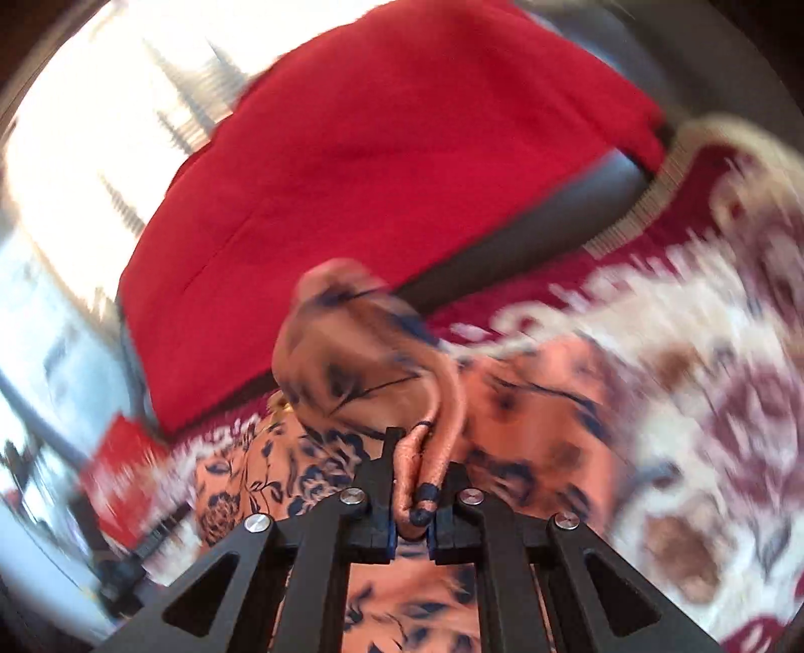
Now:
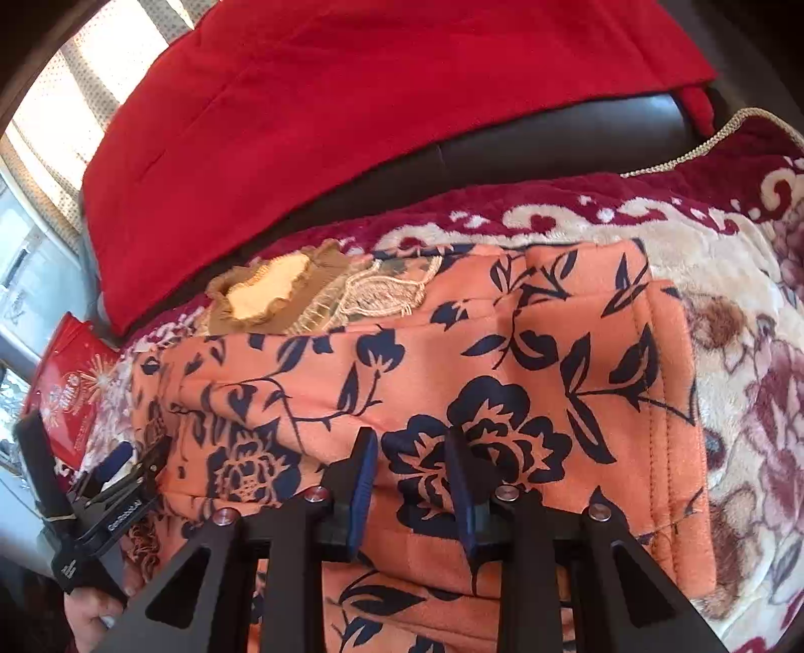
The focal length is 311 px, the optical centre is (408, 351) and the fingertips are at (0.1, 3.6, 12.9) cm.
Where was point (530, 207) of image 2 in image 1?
[513, 309]
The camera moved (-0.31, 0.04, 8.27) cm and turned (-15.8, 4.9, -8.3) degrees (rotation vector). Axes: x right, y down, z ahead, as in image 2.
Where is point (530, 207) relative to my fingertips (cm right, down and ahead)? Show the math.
In image 1: (513, 309)
Lens distortion: too large to triangulate
Depth ≈ 21.2 cm
Right of the camera ≈ 9.6 cm
Down from the camera ≈ -11.4 cm
From the fingertips = (right, down, depth) − fingertips = (9.6, -11.4, 21.2) − (0.1, 3.6, 12.9) = (9.5, -15.0, 8.3) cm
Between the fingers? no
